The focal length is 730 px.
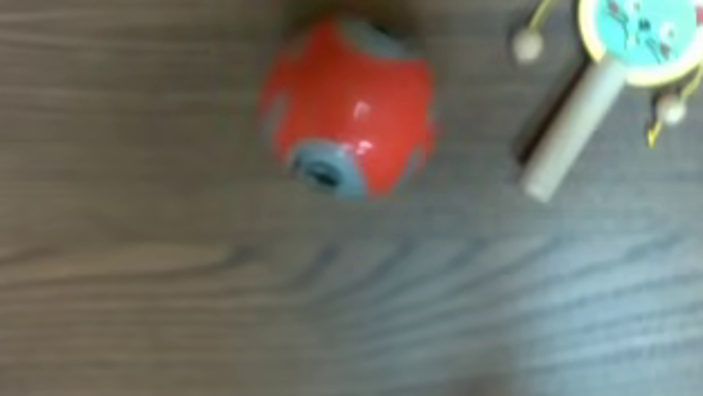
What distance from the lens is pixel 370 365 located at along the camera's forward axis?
333 millimetres

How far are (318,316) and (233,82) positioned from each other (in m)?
0.11

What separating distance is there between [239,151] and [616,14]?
0.499ft

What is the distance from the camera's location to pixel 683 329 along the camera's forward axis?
11.63 inches

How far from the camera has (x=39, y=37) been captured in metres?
0.30

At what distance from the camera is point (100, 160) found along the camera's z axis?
0.32m

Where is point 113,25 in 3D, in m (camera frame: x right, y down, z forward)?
(-0.083, -0.062, 0.293)

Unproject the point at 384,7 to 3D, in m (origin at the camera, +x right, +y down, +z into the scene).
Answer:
(0.013, -0.068, 0.269)

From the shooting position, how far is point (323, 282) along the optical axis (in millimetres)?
320

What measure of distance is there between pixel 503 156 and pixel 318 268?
9.3 centimetres

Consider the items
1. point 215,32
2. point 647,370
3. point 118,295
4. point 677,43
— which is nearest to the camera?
point 677,43

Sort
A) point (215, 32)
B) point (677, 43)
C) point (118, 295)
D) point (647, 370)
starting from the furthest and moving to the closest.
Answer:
point (118, 295) > point (647, 370) > point (215, 32) > point (677, 43)

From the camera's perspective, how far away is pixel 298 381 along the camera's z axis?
34.4cm

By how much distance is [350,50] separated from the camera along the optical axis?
0.23 metres

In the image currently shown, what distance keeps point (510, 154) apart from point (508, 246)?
0.04m

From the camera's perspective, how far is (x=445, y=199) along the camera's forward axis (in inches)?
11.55

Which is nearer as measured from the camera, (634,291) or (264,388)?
(634,291)

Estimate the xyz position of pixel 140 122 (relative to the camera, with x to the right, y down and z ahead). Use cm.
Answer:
(-7.8, -2.8, 30.6)

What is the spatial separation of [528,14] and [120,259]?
0.20 metres

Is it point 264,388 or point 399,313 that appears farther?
point 264,388

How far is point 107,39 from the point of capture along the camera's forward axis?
29.5 centimetres

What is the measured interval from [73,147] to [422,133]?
0.15m
